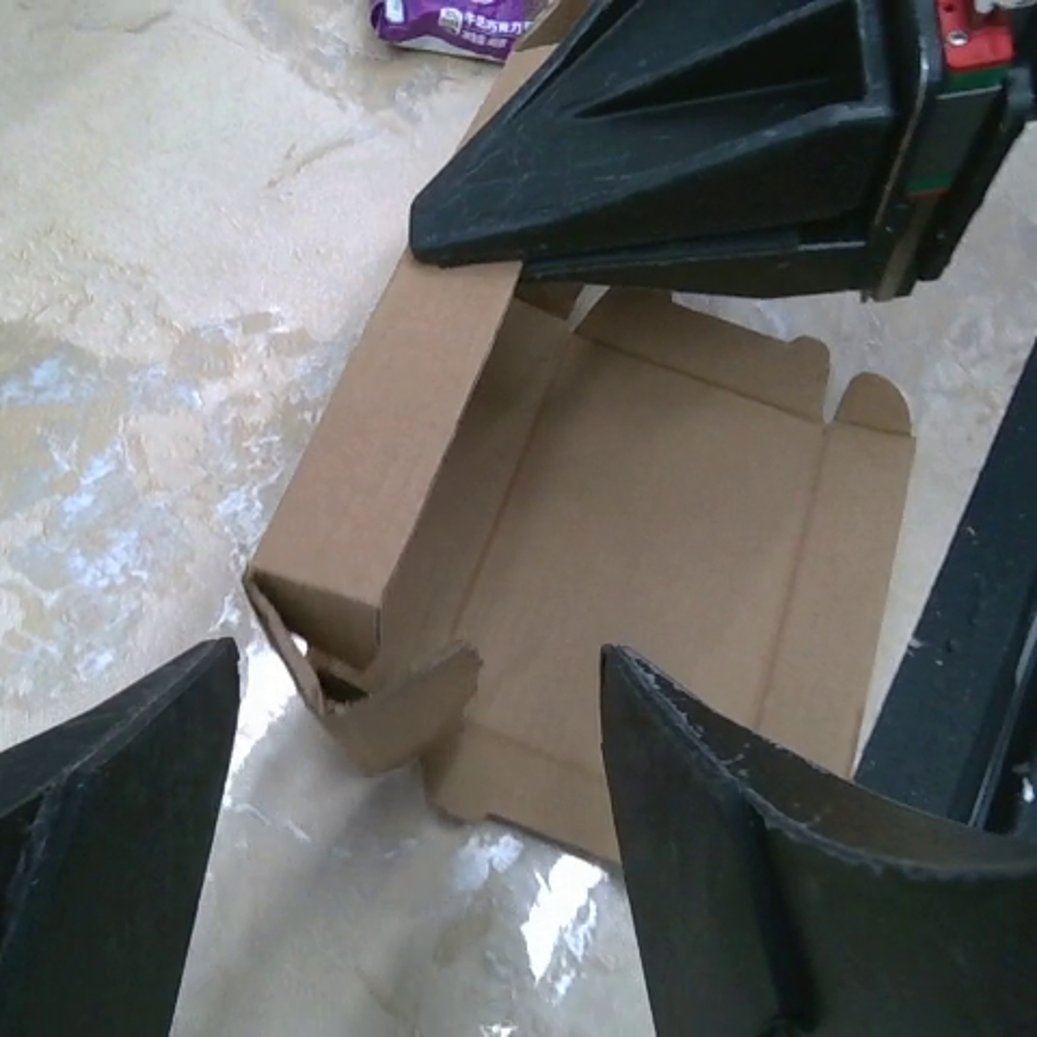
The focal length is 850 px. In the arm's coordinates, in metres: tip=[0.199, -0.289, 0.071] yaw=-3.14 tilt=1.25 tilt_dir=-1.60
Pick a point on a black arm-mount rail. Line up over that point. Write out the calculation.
Black arm-mount rail: pixel (1035, 584)
Where the gripper would land: (401, 729)
Error right in the image ≈ 0.193 m
Error up in the image ≈ 0.049 m
Image right, in the arm's axes = (cos(yaw), sin(yaw)) = (cos(-3.14), sin(-3.14)) = (-1.000, -0.002)
Image up, in the arm's axes = (-sin(yaw), cos(yaw)) = (0.002, -1.000)
Move = error right · image right + error up · image up = 0.193 · (-1.000, -0.002) + 0.049 · (0.002, -1.000) = (-0.193, -0.049) m
Target = tip + move = (0.199, -0.289) + (-0.193, -0.049) = (0.006, -0.338) m
Distance to move = √((-0.193)² + (-0.049)²) = 0.199 m
Lined up already (within 0.02 m)? 0.199 ≥ 0.02, so no
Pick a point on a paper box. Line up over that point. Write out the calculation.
Paper box: pixel (644, 519)
Where the gripper would land: (401, 729)
Error right in the image ≈ 0.068 m
Error up in the image ≈ 0.061 m
Image right, in the arm's axes = (cos(yaw), sin(yaw)) = (cos(-3.14), sin(-3.14)) = (-1.000, -0.002)
Image up, in the arm's axes = (-sin(yaw), cos(yaw)) = (0.002, -1.000)
Move = error right · image right + error up · image up = 0.068 · (-1.000, -0.002) + 0.061 · (0.002, -1.000) = (-0.068, -0.061) m
Target = tip + move = (0.199, -0.289) + (-0.068, -0.061) = (0.131, -0.350) m
Distance to move = √((-0.068)² + (-0.061)²) = 0.091 m
Lined up already (within 0.02 m)? 0.091 ≥ 0.02, so no
